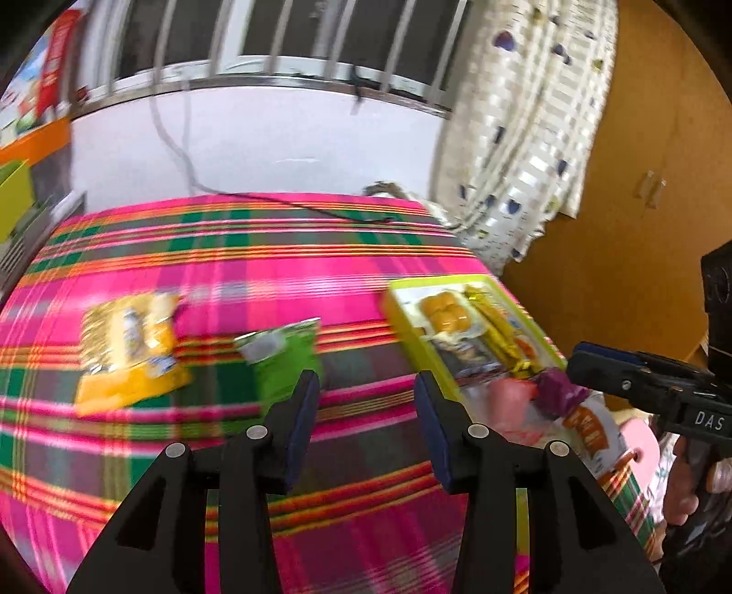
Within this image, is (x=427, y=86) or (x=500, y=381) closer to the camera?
(x=500, y=381)

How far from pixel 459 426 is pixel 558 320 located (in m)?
1.019

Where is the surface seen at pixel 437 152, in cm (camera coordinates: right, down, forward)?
(20.9, -44.3, 69.9)

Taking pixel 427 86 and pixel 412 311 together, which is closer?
pixel 412 311

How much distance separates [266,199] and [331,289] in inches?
9.70

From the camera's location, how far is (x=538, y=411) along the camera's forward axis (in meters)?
0.220

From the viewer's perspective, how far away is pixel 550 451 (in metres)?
0.062

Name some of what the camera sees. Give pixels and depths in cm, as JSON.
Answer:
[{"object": "yellow packet", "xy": [131, 347], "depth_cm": 14.4}, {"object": "green packet", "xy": [284, 352], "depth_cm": 18.9}]

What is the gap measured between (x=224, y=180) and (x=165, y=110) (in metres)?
0.252

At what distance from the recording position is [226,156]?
21.32 inches

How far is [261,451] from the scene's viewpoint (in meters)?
0.069

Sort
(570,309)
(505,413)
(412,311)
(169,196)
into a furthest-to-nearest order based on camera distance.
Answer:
1. (570,309)
2. (169,196)
3. (412,311)
4. (505,413)

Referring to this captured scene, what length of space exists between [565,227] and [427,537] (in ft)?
3.320

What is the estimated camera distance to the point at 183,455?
0.198 feet

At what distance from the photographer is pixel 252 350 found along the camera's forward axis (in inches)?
7.59

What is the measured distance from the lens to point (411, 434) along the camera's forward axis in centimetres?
19.8

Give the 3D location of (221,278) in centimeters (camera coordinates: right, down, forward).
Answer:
(-15.3, -3.1, 27.5)

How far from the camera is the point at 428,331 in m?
0.273
